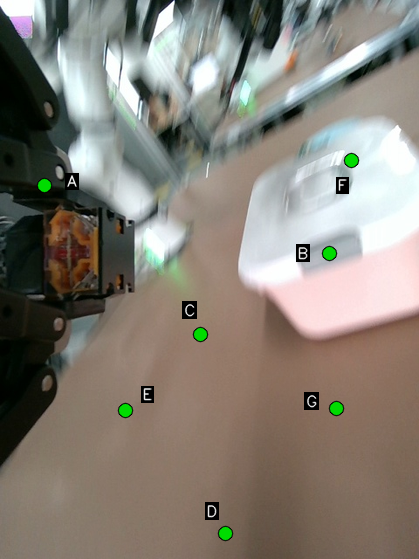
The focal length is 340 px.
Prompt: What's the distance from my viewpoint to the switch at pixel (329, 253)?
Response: about 35.2 cm

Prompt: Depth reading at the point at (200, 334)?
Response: about 63.3 cm

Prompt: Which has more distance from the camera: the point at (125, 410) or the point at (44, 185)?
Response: the point at (125, 410)

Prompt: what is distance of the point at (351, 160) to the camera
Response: about 47.2 cm

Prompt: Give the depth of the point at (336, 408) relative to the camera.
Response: about 37.9 cm

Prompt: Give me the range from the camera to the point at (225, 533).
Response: about 34.7 cm

